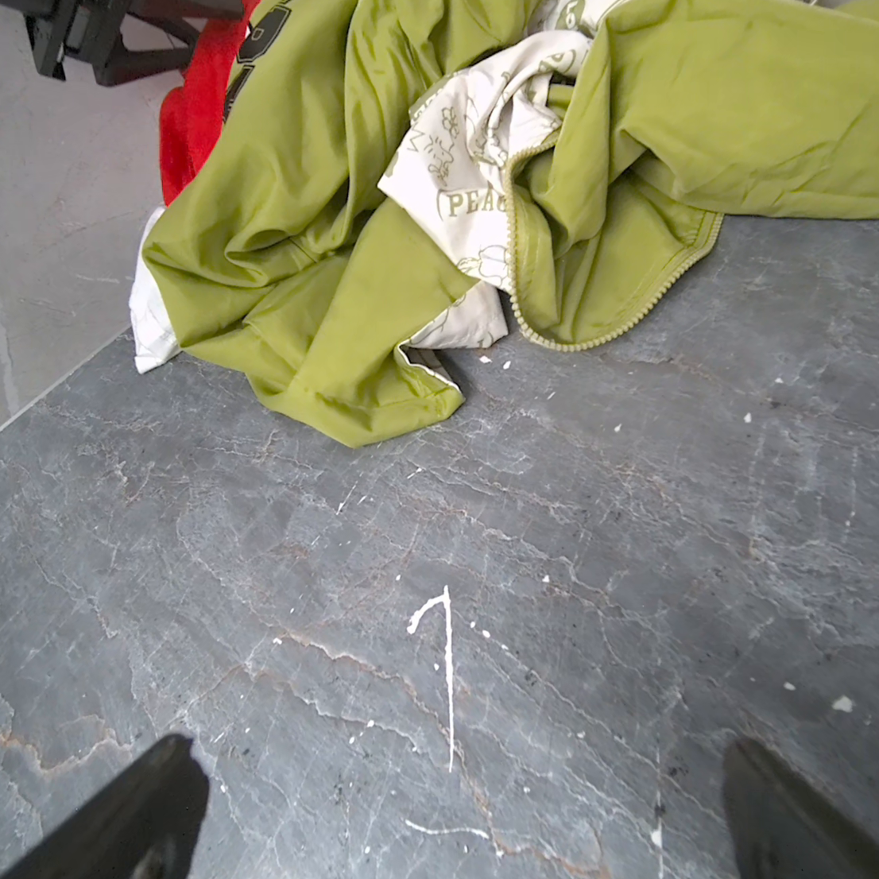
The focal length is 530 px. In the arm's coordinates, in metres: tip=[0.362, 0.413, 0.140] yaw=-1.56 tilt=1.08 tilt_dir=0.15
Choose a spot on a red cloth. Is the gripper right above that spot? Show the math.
Red cloth: pixel (194, 102)
Where the gripper would land: (544, 797)
Offset right in the image ≈ -0.177 m
Offset up in the image ≈ 0.355 m
Image right, in the arm's axes = (cos(yaw), sin(yaw)) = (cos(-1.56), sin(-1.56)) = (0.011, -1.000)
Image up, in the arm's axes = (-sin(yaw), cos(yaw)) = (1.000, 0.011)
Move = offset right · image right + offset up · image up = -0.177 · (0.011, -1.000) + 0.355 · (1.000, 0.011) = (0.353, 0.181) m
Target = tip + move = (0.362, 0.413) + (0.353, 0.181) = (0.715, 0.594) m
Distance to move = √(0.353² + 0.181²) = 0.397 m
Lined up (within 0.02 m)? 0.397 ≥ 0.02, so no
